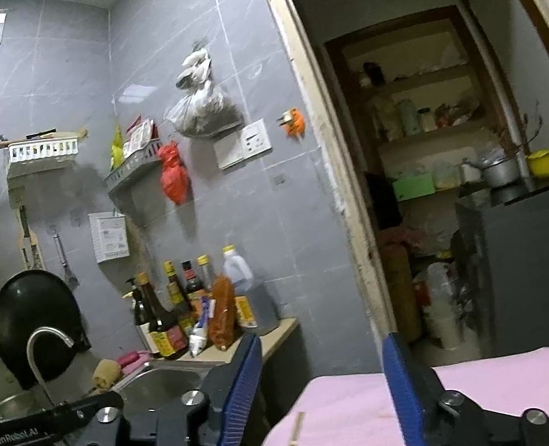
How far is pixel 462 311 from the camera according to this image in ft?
4.63

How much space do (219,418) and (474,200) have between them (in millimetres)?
1334

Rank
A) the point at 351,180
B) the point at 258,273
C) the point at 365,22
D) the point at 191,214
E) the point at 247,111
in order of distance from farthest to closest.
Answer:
the point at 365,22 > the point at 191,214 > the point at 258,273 > the point at 247,111 > the point at 351,180

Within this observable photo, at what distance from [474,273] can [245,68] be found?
1253mm

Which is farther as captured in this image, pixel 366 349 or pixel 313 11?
pixel 313 11

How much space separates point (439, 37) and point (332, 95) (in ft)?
5.00

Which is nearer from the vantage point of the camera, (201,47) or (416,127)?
(201,47)

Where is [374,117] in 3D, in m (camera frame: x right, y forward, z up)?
(0.628, 1.818, 0.712)

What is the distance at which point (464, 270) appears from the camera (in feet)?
4.49

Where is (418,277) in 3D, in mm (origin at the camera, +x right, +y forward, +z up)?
(791, 1504, -288)

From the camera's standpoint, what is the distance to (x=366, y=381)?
0.41m

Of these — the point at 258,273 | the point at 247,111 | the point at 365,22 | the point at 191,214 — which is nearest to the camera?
the point at 247,111

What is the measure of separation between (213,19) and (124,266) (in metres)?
0.87

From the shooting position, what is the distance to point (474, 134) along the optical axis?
5.130 feet

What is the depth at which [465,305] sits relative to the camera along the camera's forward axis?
1396 millimetres

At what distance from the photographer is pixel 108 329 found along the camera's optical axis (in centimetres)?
83.5

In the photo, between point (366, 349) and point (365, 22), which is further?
point (365, 22)

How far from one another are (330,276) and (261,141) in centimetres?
39.5

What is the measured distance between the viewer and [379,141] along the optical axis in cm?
180.8

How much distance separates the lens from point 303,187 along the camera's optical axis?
29.44 inches

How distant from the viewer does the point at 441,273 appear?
145.4cm

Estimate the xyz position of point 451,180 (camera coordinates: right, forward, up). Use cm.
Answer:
(107.4, 162.1, 29.3)

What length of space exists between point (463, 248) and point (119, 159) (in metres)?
1.57
